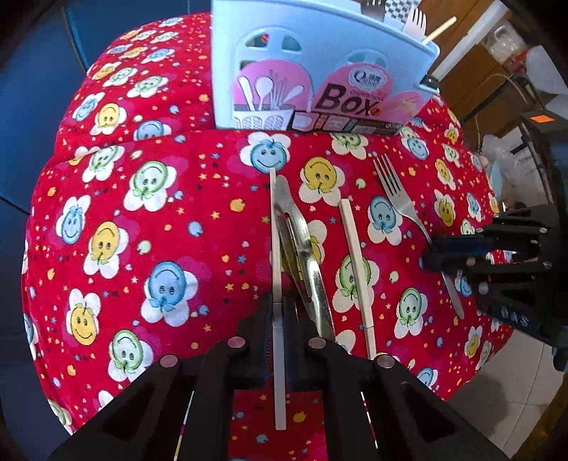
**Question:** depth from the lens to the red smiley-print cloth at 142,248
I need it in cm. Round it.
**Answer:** About 12cm from the camera.

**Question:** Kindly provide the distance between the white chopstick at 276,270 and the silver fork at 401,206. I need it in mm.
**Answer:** Best guess: 118mm.

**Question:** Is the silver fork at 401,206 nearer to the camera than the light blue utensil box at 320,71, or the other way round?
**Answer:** The nearer one is the light blue utensil box.

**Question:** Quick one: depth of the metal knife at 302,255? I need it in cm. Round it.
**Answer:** Close to 14cm.

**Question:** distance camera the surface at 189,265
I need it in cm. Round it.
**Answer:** The depth is 12cm.

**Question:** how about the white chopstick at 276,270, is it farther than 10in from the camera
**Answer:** no

